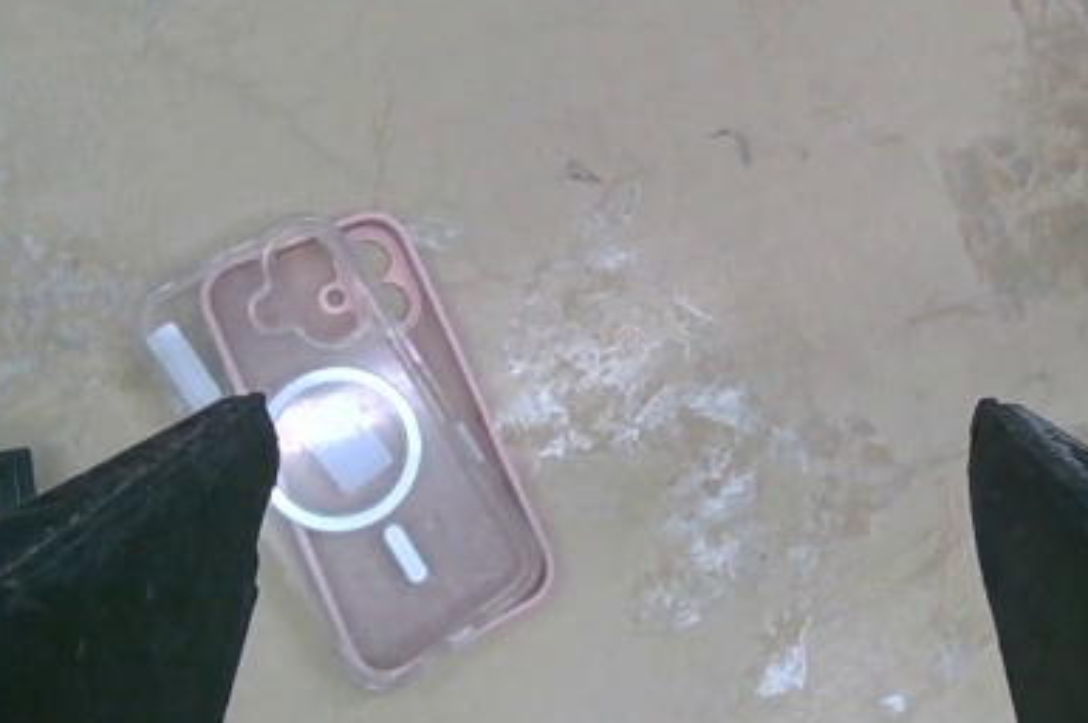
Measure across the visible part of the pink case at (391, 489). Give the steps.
Physical size ≈ 15.4 cm
Edges: (252, 245), (473, 633)
Apparent size = sqrt((473 - 252)^2 + (633 - 245)^2) = 447 px
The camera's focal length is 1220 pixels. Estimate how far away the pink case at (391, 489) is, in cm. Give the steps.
Distance = focal length * physical size / apparent size = 1220 * 15.4 / 447 = 42.0 cm
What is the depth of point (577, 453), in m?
0.45
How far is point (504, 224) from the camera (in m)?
0.46
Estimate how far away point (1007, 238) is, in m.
0.55
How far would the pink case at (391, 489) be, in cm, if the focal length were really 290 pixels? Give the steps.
Distance = focal length * physical size / apparent size = 290 * 15.4 / 447 = 10.0 cm
